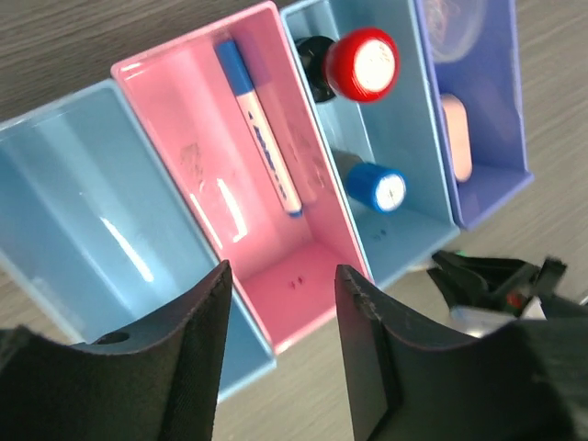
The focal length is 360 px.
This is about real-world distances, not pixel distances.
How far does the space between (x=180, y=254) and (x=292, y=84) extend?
0.136m

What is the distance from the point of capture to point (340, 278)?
130mm

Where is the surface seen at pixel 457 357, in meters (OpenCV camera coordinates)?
(0.021, 0.017, 0.046)

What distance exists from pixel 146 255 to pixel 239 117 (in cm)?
10.9

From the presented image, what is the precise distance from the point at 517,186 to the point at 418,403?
0.251m

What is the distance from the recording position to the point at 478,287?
0.264 m

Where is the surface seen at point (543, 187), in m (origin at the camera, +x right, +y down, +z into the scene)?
(0.282, -0.039, 0.405)

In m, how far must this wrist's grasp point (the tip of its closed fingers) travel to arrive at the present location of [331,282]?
0.096

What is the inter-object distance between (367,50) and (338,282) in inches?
4.52

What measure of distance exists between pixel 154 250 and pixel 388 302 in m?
0.181

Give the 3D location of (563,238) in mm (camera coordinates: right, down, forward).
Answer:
(345, 20, 458)

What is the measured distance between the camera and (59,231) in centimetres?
20.4

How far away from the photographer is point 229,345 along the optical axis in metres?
0.227

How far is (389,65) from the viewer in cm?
18.1

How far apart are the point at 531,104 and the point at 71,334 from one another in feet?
1.382

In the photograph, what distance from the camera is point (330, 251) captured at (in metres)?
0.263

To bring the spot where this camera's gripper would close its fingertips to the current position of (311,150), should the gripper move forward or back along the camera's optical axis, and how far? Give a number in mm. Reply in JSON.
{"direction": "forward", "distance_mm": 47}

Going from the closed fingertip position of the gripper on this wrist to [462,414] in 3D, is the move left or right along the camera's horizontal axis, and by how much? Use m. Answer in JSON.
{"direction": "right", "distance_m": 0.027}

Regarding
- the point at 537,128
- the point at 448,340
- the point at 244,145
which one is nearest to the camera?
the point at 448,340

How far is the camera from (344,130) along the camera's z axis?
27.0cm

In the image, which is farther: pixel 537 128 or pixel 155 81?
pixel 537 128

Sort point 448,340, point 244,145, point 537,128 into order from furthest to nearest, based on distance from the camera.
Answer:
point 537,128, point 244,145, point 448,340

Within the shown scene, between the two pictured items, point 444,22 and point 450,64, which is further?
point 450,64

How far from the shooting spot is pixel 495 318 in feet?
0.762

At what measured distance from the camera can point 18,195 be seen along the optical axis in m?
0.178

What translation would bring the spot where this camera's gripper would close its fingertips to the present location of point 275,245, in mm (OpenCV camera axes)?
(-11, -1, 124)

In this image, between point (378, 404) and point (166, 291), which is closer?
point (378, 404)
